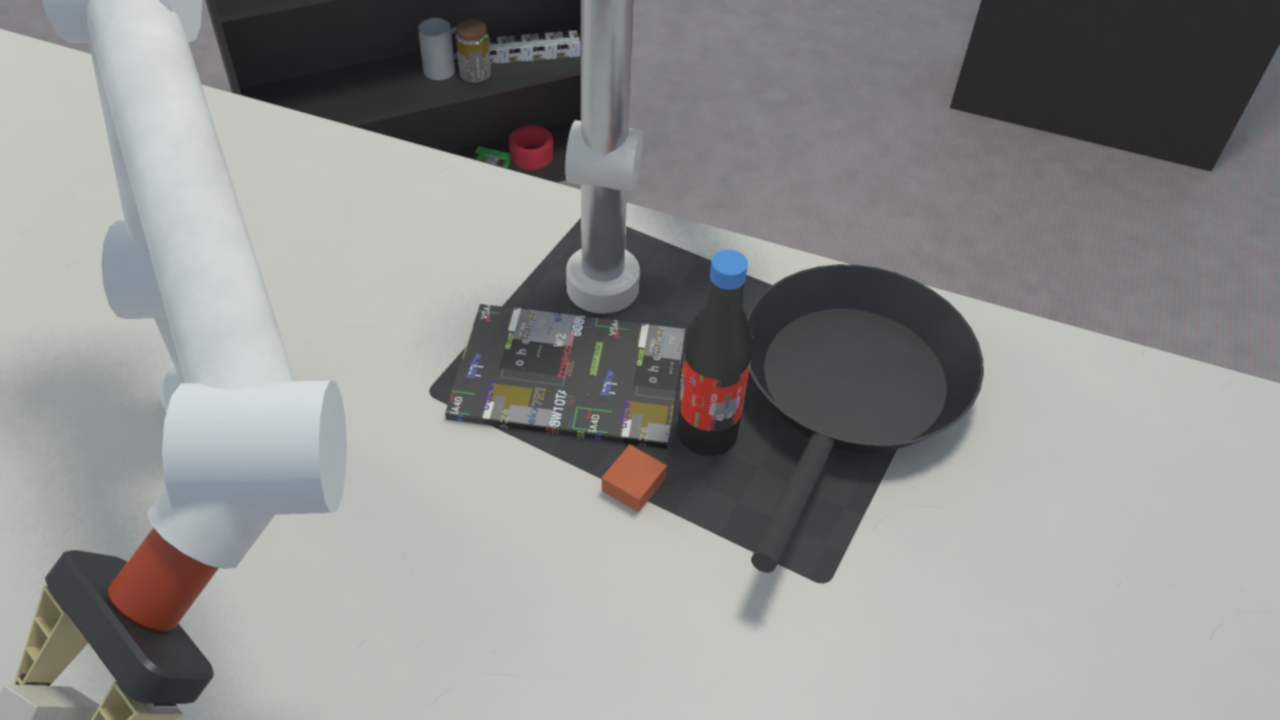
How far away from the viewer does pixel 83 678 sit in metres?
0.918

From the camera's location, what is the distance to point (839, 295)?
1.209m

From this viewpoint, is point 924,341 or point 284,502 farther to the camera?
point 924,341

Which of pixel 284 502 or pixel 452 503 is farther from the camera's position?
pixel 452 503

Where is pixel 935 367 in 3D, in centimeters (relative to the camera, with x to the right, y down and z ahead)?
(30.5, 0.8, 116.4)

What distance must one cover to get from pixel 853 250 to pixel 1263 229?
966 mm

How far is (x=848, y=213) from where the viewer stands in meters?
2.577

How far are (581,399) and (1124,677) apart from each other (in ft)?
1.786

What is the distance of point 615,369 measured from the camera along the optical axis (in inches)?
44.86

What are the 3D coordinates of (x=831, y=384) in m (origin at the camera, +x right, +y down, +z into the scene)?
(0.194, 0.025, 1.144)

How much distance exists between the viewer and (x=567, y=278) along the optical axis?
3.933 feet

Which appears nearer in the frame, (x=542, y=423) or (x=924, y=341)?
(x=542, y=423)

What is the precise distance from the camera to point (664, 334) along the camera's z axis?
1.173 meters

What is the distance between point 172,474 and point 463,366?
482 millimetres

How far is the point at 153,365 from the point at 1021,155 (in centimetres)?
219.7

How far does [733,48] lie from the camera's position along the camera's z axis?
2.991 m

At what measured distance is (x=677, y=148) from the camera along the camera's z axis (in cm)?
270.9

